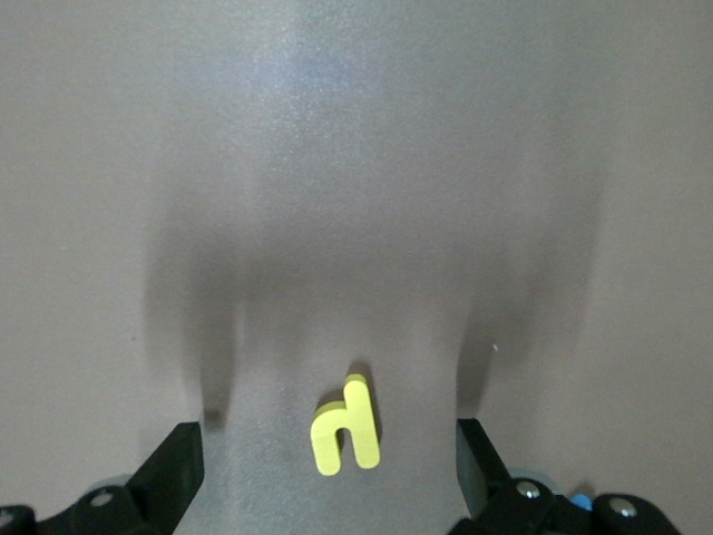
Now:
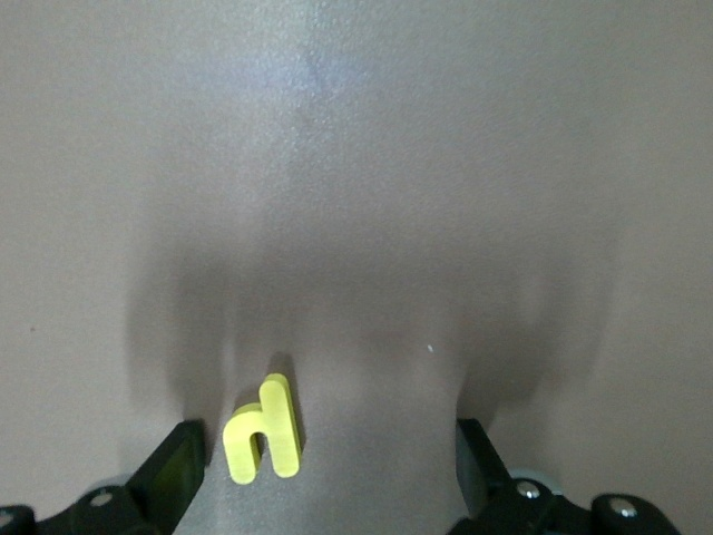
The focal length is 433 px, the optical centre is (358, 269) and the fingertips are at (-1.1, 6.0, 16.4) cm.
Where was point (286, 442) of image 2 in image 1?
[366, 437]
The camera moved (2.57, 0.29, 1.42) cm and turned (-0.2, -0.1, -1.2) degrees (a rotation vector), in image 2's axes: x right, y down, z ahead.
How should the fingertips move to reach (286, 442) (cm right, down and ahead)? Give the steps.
Same point in image 1: (366, 437)
Lens distortion: small
Corrected for the turn = (366, 437) rotated by (0.2, 0.1, 1.2) degrees = (363, 435)
Parallax in x = 363 - 286 = 77 px
Pixels from centre = 363 - 358 = 5 px
Depth = (focal length × move right - pixels from centre × move ahead) / parallax = (433 × 2.57 - 5 × 1.42) / 77 = (1112.81 - 7.1) / 77 = 1105.71 / 77 = 14.4 cm
Right of the camera = (x - centre x) × depth / focal length = (286 - 358) × 14.4 / 433 = -2.4 cm
Down from the camera = (y - centre y) × depth / focal length = (442 - 269) × 14.4 / 433 = 5.8 cm
Offset = (right, down, depth) - fingertips = (-2.4, 5.8, 14.4) - (-1.1, 6.0, 16.4) = (-1.3, -0.2, -2.0) cm
Between the fingers? yes
